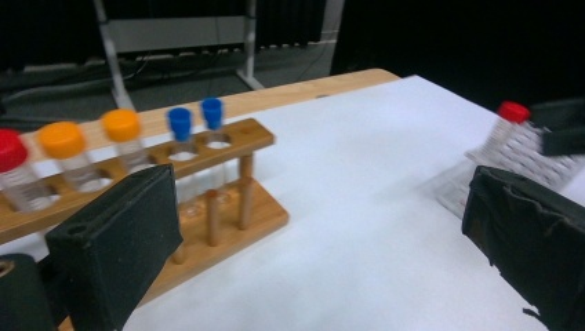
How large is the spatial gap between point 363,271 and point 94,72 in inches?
77.73

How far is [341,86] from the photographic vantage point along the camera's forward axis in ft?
2.01

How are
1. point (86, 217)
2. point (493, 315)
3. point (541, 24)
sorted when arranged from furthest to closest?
point (541, 24) > point (493, 315) > point (86, 217)

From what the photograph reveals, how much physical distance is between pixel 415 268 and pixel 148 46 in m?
1.66

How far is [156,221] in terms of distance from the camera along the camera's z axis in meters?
0.08

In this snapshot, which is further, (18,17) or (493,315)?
(18,17)

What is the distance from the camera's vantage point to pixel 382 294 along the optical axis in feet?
0.81

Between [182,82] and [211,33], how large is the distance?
1.121 ft

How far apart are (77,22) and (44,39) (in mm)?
189

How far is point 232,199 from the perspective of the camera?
0.29 metres

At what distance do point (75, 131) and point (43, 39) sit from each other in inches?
78.79

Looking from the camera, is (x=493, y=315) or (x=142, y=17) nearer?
(x=493, y=315)

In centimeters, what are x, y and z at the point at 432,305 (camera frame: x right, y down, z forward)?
(11.7, 11.7, 24.7)

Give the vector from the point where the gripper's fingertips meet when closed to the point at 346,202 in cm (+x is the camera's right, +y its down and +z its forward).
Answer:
(5.0, 3.4, 21.6)

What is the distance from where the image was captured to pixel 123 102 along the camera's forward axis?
4.817 ft

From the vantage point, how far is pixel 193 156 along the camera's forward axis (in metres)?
0.22

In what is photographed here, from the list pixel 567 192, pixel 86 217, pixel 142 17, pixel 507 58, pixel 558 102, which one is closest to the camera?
pixel 86 217

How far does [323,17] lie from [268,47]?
0.55 meters

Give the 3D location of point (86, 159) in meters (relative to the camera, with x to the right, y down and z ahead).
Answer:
(-0.117, -0.003, 0.170)

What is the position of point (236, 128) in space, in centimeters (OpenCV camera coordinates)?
(-4.7, -3.1, 25.7)

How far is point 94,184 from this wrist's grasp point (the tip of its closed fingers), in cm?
14.9

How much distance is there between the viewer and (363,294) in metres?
0.25

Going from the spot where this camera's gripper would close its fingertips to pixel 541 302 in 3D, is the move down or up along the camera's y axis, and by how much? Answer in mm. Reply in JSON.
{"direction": "down", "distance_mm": 24}

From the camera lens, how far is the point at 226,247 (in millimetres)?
247

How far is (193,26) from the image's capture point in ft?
5.16

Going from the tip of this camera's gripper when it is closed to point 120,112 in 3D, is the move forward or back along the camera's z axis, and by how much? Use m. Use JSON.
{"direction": "forward", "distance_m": 0.067}

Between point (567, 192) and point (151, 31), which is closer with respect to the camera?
point (567, 192)
